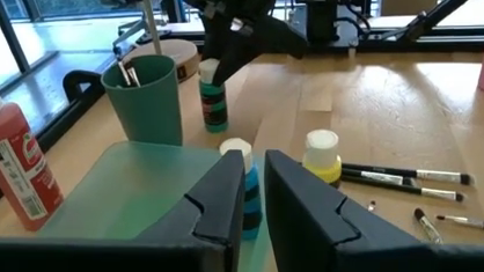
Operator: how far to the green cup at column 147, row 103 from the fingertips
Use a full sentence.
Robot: From the fingertips, the distance to the green cup at column 147, row 103 comes to 30.7 cm.
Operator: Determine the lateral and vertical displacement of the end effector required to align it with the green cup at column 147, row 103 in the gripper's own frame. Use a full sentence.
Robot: The gripper should go 8.5 cm to the left and 8.5 cm down.
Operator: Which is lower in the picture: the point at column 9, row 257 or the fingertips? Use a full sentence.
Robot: In the picture, the point at column 9, row 257 appears lower than the fingertips.
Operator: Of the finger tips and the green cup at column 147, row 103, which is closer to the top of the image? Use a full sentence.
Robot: The green cup at column 147, row 103 is nearer the top of the image than the finger tips.
